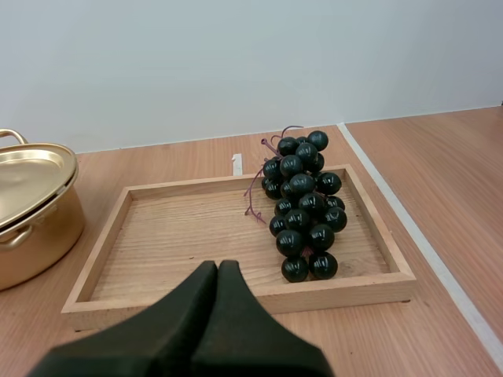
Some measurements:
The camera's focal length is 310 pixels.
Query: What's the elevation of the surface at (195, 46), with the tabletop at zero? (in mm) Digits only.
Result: 136
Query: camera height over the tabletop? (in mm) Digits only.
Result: 214
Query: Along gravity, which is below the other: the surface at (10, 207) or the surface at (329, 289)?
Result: surface at (329, 289)
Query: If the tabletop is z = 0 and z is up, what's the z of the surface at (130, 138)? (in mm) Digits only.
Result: 15
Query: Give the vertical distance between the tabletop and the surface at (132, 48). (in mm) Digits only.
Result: 143
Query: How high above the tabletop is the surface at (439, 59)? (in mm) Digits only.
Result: 82
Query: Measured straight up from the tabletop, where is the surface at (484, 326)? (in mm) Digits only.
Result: 0
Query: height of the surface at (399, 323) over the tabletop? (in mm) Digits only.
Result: 0
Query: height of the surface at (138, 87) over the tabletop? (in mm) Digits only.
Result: 92
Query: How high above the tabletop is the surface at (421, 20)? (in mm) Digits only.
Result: 136
